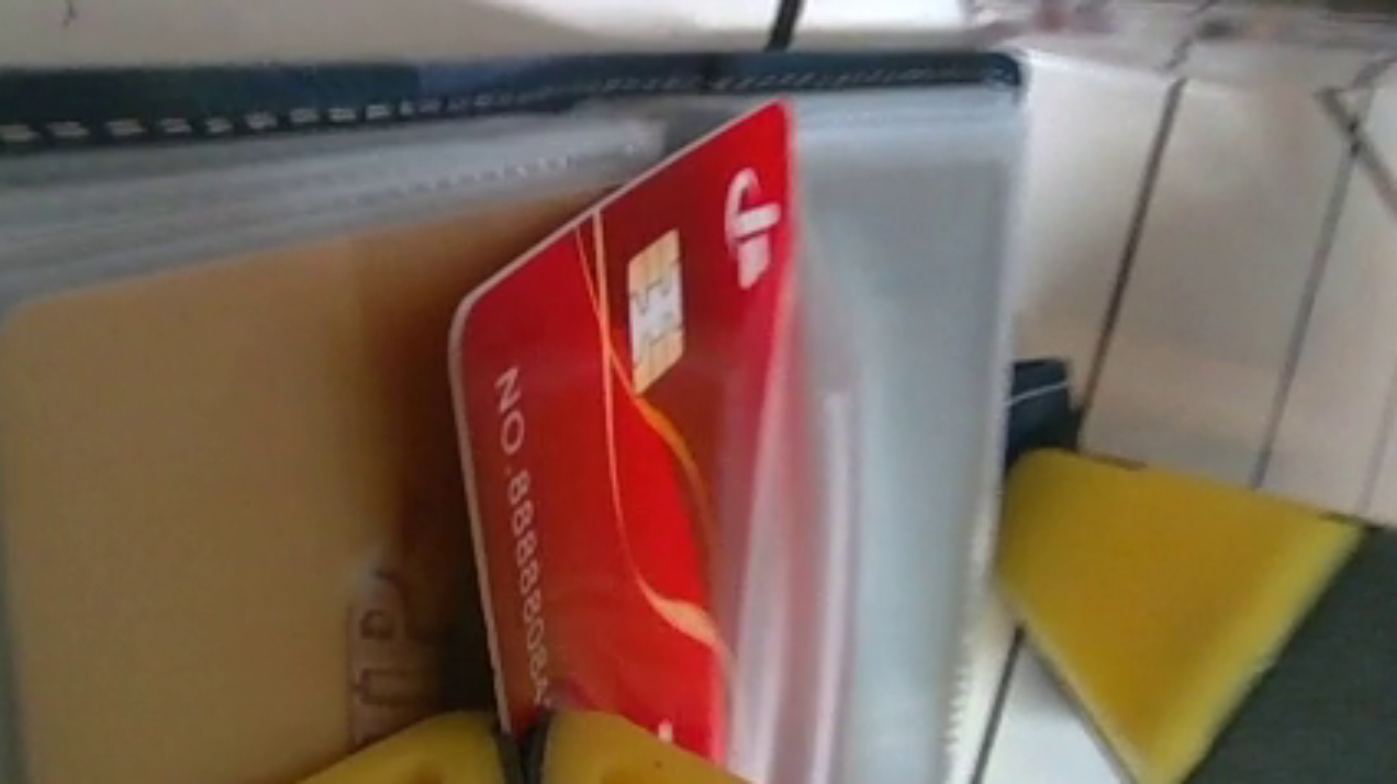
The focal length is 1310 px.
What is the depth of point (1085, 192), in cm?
18.3
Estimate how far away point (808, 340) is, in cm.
12.3
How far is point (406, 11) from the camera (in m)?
0.10
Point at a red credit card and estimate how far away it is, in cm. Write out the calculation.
Location: (614, 360)
Opposite edges: (565, 707), (643, 176)
Span in pixels = sqrt((643 - 565)**2 + (707 - 176)**2) = 537 px
Actual span ~ 3.9 cm
Depth = focal length * actual span / span in pixels = 1310 * 3.9 / 537 = 9.5 cm
